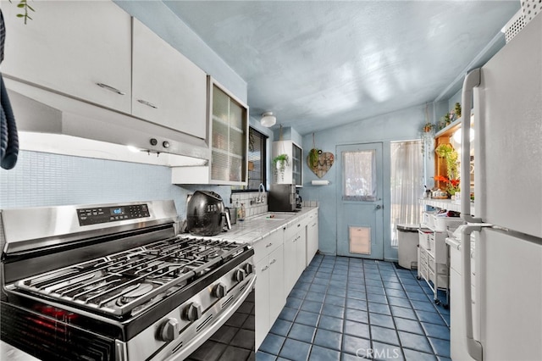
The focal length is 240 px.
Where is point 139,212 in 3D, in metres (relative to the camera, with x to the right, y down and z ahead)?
(-0.79, 0.19, 1.42)

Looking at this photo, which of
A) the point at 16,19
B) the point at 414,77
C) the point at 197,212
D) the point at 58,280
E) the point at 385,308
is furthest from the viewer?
the point at 414,77

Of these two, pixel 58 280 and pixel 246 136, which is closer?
pixel 58 280

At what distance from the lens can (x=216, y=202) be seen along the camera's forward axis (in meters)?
1.64

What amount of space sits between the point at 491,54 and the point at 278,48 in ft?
7.92

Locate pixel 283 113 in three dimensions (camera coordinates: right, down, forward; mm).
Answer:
(173, -950, 3318)

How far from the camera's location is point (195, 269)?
97 centimetres

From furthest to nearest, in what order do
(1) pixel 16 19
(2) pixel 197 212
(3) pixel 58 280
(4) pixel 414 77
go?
(4) pixel 414 77 → (2) pixel 197 212 → (3) pixel 58 280 → (1) pixel 16 19

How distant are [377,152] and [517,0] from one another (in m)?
2.63

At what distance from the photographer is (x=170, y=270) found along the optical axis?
987 mm

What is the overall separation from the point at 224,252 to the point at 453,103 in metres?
4.23

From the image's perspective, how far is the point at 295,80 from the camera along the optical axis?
2475 millimetres

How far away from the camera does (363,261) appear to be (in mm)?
4078

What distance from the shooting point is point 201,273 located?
39.6 inches

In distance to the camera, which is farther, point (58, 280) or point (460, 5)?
point (460, 5)

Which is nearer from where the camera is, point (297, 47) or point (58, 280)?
point (58, 280)

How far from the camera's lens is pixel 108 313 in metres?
0.67

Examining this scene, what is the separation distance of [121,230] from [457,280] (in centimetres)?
216

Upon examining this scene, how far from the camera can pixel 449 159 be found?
317 centimetres

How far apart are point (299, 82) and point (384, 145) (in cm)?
245

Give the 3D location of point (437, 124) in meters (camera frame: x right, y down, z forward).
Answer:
(2.77, -0.92, 3.92)

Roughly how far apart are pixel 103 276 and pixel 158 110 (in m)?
0.81

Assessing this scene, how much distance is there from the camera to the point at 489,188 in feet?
2.50
